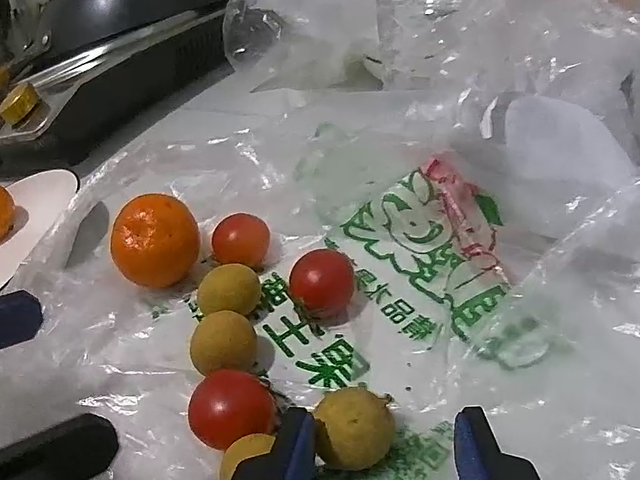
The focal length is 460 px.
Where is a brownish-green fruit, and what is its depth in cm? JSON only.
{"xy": [354, 421], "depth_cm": 12.4}
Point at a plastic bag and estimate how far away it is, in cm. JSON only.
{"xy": [301, 24], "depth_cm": 30.8}
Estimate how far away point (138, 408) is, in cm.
15.6
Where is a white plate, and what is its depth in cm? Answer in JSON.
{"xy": [42, 197], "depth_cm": 26.9}
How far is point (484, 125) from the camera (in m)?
0.148
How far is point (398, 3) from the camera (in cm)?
21.9
